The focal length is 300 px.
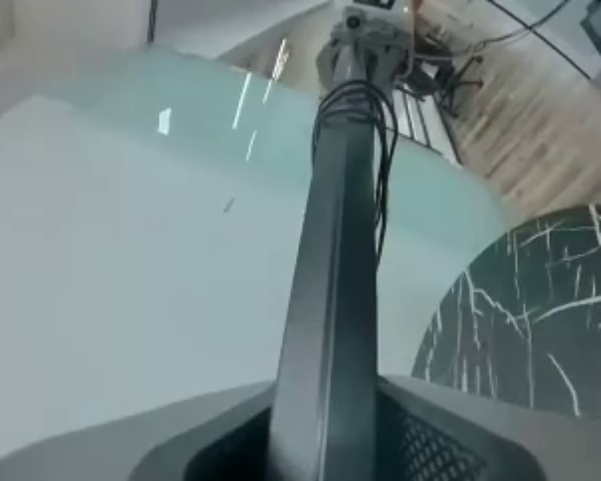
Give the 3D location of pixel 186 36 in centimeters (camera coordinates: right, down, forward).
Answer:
(-99.6, -171.8, 220.0)

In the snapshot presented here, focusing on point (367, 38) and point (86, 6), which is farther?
point (86, 6)

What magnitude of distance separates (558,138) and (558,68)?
62.6 centimetres

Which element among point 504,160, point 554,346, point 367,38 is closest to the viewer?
point 367,38

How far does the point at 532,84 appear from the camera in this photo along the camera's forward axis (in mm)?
1699

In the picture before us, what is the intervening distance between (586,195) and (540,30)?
915 mm

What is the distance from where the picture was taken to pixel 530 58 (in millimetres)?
1763

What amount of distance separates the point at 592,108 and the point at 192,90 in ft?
7.129

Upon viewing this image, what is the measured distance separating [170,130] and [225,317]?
835 millimetres

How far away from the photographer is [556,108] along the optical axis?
143.0cm

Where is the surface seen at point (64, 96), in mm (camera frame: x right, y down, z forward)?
(-1094, -652, 1124)

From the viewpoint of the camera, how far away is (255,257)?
3.129 ft

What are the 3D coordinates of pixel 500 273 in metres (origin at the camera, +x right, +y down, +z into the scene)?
(0.475, 0.081, 0.627)

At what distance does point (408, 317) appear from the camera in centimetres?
96.9

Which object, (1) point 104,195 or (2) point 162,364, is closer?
(2) point 162,364

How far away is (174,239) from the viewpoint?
35.53 inches

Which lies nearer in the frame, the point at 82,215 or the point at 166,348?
the point at 166,348

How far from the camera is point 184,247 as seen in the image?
35.39 inches

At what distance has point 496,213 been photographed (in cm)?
146.1

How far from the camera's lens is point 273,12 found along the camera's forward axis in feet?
10.853

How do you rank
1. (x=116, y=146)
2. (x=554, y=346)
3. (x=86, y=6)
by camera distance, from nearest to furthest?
(x=554, y=346) → (x=116, y=146) → (x=86, y=6)

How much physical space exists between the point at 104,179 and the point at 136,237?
11.02 inches

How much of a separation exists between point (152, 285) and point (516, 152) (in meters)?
2.219
